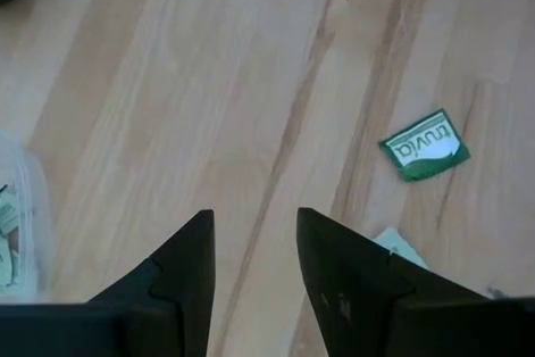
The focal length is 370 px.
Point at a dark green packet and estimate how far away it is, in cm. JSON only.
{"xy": [425, 148], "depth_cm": 25.5}
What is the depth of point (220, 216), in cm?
26.2
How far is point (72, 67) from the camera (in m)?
0.295
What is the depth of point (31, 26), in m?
0.306
